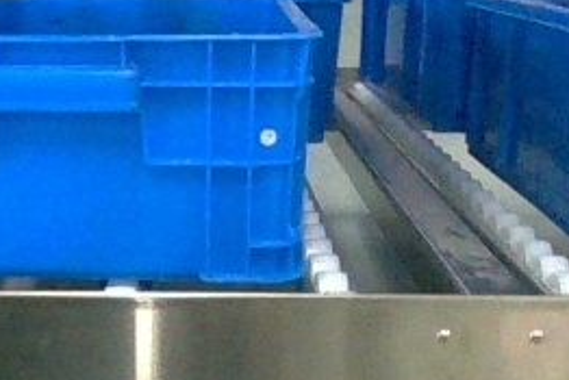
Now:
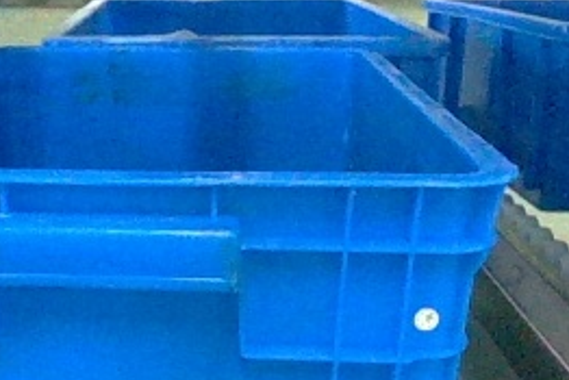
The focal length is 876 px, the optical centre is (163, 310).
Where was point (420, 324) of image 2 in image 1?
[264, 140]
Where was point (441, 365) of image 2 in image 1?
[281, 171]
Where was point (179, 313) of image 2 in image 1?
[104, 134]
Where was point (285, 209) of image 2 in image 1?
[169, 58]
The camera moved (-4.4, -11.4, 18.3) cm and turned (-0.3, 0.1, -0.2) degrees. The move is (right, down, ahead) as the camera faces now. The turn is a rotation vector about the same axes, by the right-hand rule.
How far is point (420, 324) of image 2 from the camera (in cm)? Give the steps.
Match in image 1: (264, 140)
Lens distortion: small
Without the rotation = (264, 140) rotated by (0.3, -0.1, 0.2) degrees = (263, 136)
Shift in y = 136 - 324 = -188 px
Pixels from centre = 136 - 310 = -174 px
Depth = (focal length · move down - pixels from centre · move ahead) / shift = (876 · (-11.4) - (-174) · 18.3) / (-188) = (-9986.4 - (-3184.2)) / (-188) = -6802.2 / (-188) = 36.2 cm
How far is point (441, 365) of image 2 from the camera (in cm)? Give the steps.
Match in image 1: (281, 171)
Lens distortion: small
Without the rotation = (281, 171) rotated by (0.3, -0.1, 0.2) degrees = (280, 167)
Shift in y = 167 - 365 = -198 px
Pixels from centre = 167 - 310 = -143 px
Depth = (focal length · move down - pixels from centre · move ahead) / shift = (876 · (-11.4) - (-143) · 18.3) / (-198) = (-9986.4 - (-2616.9)) / (-198) = -7369.5 / (-198) = 37.2 cm
